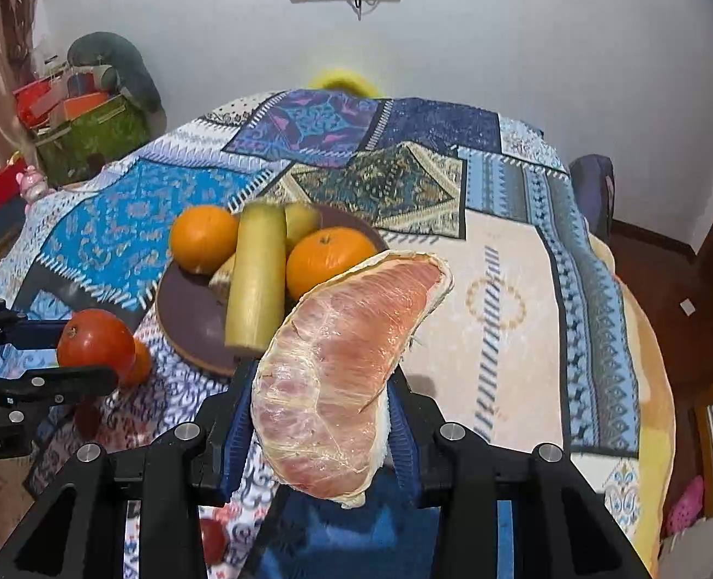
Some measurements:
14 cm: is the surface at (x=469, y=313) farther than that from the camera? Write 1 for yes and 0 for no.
1
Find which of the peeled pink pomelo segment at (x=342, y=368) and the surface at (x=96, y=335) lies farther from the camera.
the surface at (x=96, y=335)
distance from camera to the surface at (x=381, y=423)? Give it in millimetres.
88 mm
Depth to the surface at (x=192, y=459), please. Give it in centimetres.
6.4 cm
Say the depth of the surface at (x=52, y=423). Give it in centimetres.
16.0 cm
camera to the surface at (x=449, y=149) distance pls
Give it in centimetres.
44.2 cm
